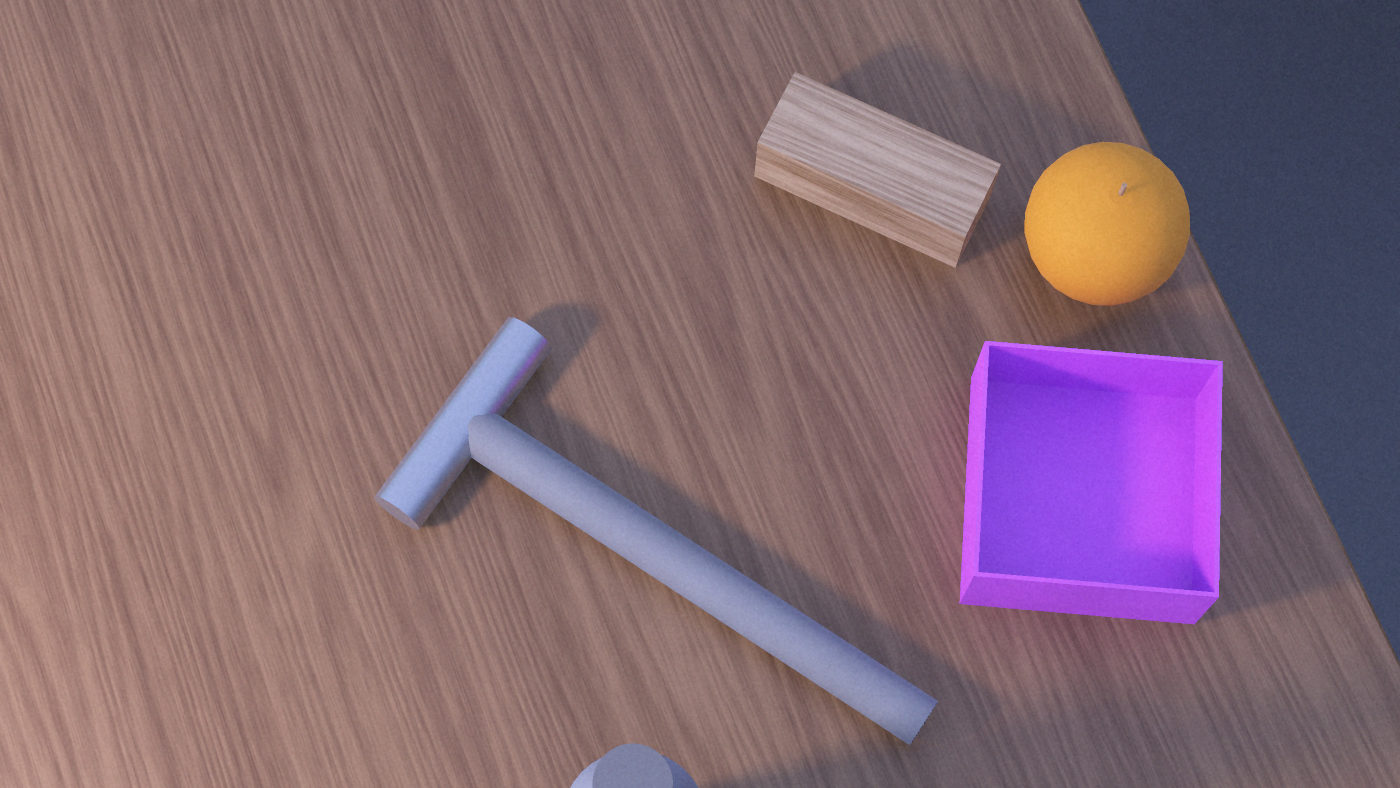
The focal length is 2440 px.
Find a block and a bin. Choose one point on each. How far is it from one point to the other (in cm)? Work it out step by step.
Block: pixel (875, 169), depth ≈ 119.9 cm
Bin: pixel (1093, 483), depth ≈ 118.9 cm
Difference across the image ≈ 18.6 cm
Depth difference = 119.9 − 118.9 = 1.0 cm
Total distance = √(difference across the image² + depth difference²) = √(18.6² + 1.0²) = 18.6 cm
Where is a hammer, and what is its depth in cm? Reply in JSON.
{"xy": [628, 530], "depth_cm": 115.4}
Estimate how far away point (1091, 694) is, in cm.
115.9
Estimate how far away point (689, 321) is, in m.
1.216
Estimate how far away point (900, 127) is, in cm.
120.7
